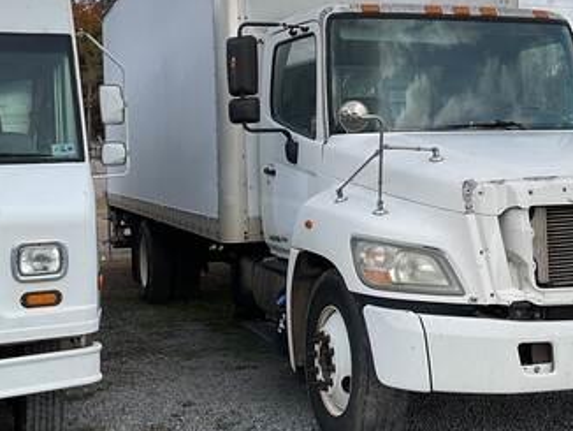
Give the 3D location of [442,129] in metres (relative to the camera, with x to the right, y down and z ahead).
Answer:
(0.94, -0.52, 5.68)

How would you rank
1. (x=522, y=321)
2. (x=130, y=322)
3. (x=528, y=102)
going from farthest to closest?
1. (x=130, y=322)
2. (x=528, y=102)
3. (x=522, y=321)

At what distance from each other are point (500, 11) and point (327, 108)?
1.36 metres

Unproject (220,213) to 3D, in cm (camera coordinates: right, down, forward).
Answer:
(-47, -2, 696)

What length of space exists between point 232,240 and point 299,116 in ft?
3.83

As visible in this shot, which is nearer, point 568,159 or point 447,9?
point 568,159

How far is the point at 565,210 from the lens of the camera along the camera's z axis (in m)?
4.52

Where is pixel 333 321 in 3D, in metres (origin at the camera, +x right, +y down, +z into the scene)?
(0.26, 0.58, 5.25)

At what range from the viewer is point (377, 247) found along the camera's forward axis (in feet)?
15.5

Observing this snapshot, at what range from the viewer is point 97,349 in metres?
4.80

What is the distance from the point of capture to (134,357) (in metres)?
7.87

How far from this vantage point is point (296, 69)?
6.18m

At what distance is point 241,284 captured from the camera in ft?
24.9

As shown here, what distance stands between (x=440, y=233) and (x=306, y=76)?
1.83m

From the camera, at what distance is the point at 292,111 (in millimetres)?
6247

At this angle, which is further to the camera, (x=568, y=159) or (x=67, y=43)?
(x=67, y=43)

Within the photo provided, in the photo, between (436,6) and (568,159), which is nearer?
(568,159)

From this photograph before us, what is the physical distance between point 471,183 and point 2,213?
2.24 metres

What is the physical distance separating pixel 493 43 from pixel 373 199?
155 cm

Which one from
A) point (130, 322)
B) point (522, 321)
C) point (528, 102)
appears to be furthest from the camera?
point (130, 322)

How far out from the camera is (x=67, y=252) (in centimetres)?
475

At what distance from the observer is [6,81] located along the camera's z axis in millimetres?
5731

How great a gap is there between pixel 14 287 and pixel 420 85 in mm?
2657
